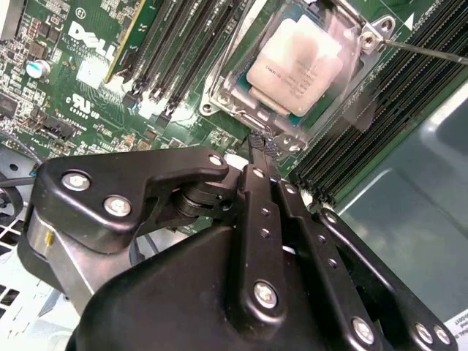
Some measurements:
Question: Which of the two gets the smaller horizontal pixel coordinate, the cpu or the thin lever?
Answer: The cpu

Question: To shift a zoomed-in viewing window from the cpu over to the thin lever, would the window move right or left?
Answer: Right

